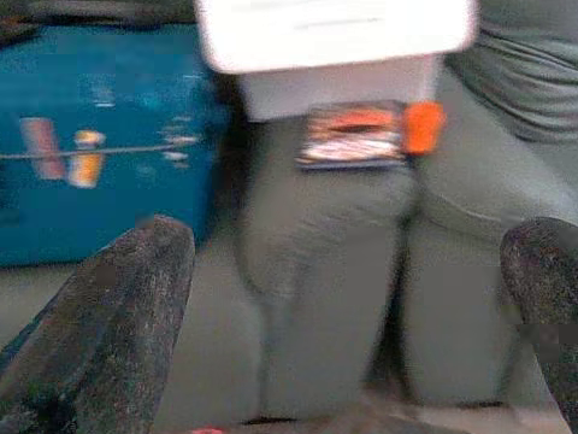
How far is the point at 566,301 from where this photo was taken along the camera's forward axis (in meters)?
0.077

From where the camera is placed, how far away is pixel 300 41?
66.0 cm

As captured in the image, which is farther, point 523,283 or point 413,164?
point 413,164

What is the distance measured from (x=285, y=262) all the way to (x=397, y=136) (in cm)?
22.7

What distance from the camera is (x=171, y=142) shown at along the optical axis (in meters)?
0.583

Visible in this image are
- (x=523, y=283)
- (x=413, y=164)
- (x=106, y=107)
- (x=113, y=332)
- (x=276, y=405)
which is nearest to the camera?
(x=113, y=332)

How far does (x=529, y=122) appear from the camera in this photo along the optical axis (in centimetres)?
99.5

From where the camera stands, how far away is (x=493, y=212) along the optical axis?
60.1cm

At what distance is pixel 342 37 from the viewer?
658 millimetres

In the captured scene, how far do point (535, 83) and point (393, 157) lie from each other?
0.563m

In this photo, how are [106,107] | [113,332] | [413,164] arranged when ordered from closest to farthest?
[113,332] → [106,107] → [413,164]

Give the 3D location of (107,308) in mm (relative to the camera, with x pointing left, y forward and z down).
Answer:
(24, 67, 12)

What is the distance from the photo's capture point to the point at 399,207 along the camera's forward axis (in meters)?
0.626

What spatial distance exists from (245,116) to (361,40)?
27.6cm

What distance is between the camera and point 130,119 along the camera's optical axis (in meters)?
0.563

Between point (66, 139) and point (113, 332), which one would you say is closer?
point (113, 332)

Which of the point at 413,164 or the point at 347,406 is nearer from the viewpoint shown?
the point at 413,164

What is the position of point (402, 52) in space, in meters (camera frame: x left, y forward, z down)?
(-0.159, 0.663, -0.230)

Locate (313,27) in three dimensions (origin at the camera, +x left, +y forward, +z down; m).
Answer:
(-0.034, 0.653, -0.260)

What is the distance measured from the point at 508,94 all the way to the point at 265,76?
0.560 meters

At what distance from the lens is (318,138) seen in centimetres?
68.1

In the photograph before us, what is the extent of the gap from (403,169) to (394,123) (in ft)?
0.290

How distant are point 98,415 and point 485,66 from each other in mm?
1093
